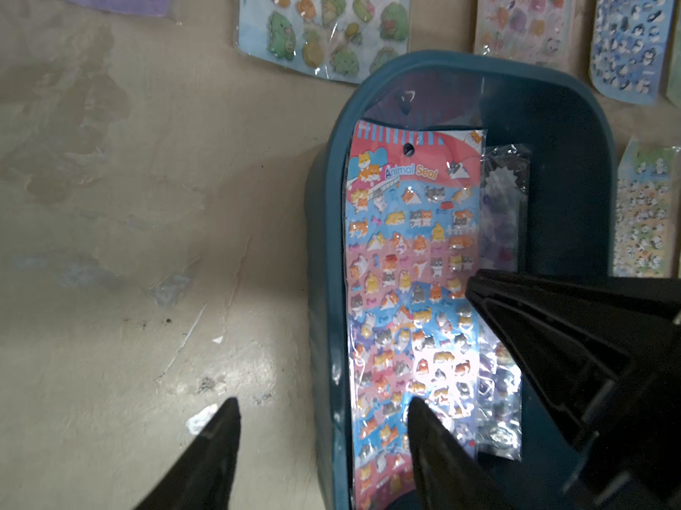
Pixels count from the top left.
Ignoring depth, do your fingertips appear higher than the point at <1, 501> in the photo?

yes

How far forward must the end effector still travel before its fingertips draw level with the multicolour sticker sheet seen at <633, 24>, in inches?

9.3in

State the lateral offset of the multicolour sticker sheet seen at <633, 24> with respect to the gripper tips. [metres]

0.263m to the right

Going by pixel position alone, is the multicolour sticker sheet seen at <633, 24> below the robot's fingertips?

no

